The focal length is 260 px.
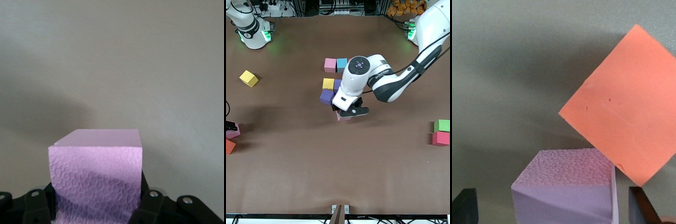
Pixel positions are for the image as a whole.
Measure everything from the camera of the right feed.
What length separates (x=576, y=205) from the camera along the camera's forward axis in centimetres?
14.1

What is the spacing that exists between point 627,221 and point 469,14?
0.203 meters

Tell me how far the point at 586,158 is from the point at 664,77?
8.2 cm

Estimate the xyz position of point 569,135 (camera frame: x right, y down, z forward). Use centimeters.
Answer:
(0.5, 1.8, 19.9)

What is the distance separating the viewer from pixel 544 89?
7.74 inches

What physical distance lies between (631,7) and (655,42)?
0.223ft

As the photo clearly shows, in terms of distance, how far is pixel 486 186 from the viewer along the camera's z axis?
0.738 ft

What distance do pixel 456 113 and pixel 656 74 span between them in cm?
16.7

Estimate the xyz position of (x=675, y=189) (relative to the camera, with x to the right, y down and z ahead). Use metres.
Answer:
(0.082, 0.057, 0.190)

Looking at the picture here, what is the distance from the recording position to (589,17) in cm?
17.9

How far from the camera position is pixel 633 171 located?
127 millimetres

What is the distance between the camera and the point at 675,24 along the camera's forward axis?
167 mm

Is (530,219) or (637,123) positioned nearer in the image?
(637,123)

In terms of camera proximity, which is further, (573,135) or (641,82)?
(573,135)

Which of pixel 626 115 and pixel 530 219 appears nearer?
pixel 626 115

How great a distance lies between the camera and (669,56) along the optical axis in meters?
0.116

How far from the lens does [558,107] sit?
197mm
